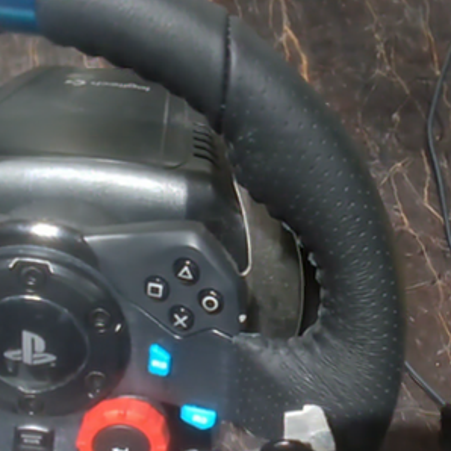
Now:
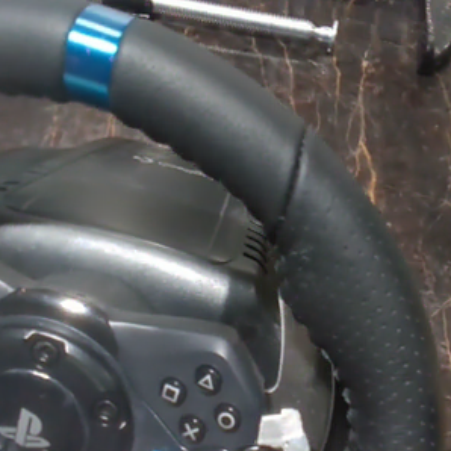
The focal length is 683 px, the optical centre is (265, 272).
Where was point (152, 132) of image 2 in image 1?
[83, 47]
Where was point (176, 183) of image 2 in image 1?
[113, 100]
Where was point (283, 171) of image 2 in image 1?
[216, 62]
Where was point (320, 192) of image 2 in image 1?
[253, 75]
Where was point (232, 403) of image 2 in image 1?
[212, 287]
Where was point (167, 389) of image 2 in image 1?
[151, 287]
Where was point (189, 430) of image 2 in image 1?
[179, 319]
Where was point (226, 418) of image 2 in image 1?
[209, 301]
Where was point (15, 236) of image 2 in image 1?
out of view
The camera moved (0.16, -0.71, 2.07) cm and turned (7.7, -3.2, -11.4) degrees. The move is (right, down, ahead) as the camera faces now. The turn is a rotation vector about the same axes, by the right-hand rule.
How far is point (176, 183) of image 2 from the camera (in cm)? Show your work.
In image 1: (113, 100)
Lens distortion: small
Without the rotation = (113, 100) rotated by (-7.7, 3.2, 11.4) degrees = (182, 174)
Shift in y = 174 - 183 = -9 px, too small to triangulate
Estimated depth ≈ 34.9 cm
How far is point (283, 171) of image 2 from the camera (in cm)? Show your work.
In image 1: (216, 62)
Lens distortion: small
Without the rotation = (216, 62) rotated by (-7.7, 3.2, 11.4) degrees = (287, 157)
Shift in y = 157 - 171 = -14 px
Pixels from centre = 157 - 272 = -115 px
Depth = (focal length · move down - pixels from centre · move ahead) / shift = (683 · (-0.71) - (-115) · 2.07) / (-14) = (-484.93 - (-238.05)) / (-14) = -246.88 / (-14) = 17.6 cm
